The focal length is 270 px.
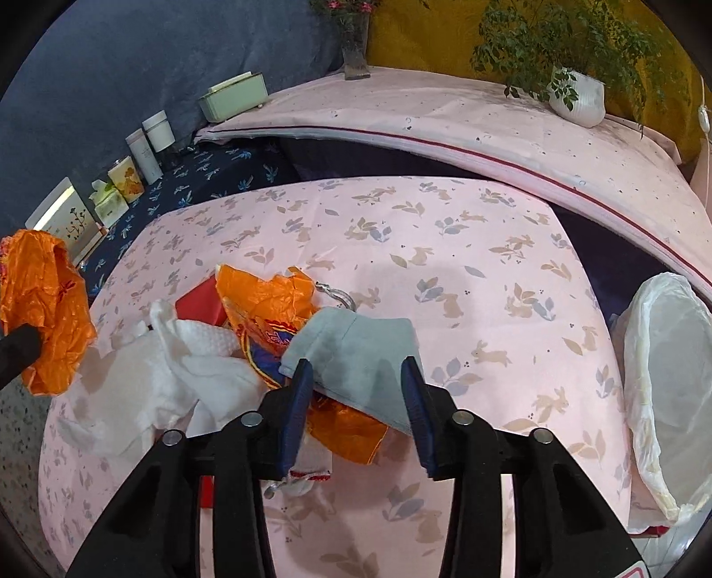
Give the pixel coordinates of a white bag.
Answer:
(667, 378)

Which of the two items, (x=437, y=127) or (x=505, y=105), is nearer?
(x=437, y=127)

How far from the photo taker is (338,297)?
22.3 centimetres

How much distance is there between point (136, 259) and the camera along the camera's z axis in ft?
1.13

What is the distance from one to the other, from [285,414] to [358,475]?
94 millimetres

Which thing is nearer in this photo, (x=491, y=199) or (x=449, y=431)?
(x=449, y=431)

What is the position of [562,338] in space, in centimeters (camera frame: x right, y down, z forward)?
(15.6, 3.0, 16.7)

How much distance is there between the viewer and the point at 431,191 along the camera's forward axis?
0.30m

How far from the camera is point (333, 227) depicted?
27.8cm

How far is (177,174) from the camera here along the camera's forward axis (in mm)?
617

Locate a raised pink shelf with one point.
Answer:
(445, 115)

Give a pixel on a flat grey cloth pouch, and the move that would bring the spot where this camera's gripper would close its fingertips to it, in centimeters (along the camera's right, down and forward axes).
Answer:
[356, 351], offset (-0.2, -0.9, 1.5)

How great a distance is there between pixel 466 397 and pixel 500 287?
0.10 meters

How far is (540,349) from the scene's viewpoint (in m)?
0.17

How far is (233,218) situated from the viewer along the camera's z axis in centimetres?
32.5

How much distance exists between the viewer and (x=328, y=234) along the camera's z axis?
272 mm

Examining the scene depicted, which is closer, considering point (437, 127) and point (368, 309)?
point (368, 309)

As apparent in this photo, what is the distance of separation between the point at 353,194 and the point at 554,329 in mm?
257

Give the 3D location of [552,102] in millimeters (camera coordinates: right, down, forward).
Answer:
(464, -469, 405)

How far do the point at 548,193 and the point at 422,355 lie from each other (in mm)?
267

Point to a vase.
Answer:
(356, 48)

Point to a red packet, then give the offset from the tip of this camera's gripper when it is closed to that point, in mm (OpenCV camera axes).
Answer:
(200, 302), offset (-133, -34, 75)

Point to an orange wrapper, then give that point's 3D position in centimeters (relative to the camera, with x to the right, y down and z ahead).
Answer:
(267, 302), at (-6.1, 0.2, 17.9)
